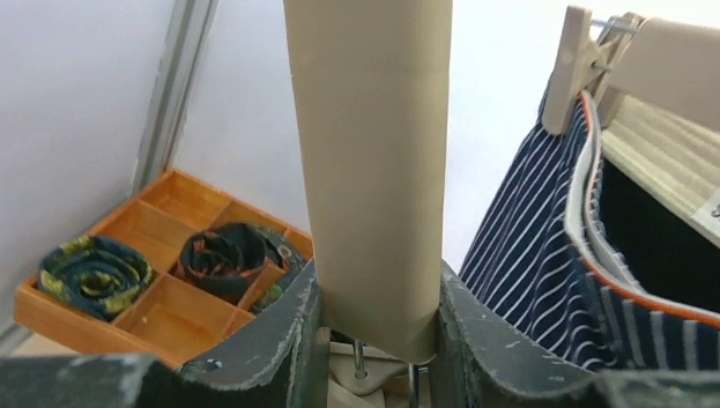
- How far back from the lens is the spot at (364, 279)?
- approx. 99 millimetres
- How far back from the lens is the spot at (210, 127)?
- approx. 632 millimetres
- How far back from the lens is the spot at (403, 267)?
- approx. 94 millimetres
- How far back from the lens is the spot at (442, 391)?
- approx. 95 millimetres
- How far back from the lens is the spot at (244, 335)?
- approx. 90 millimetres
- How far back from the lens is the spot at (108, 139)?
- approx. 537 millimetres
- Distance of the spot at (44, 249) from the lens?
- approx. 516 millimetres
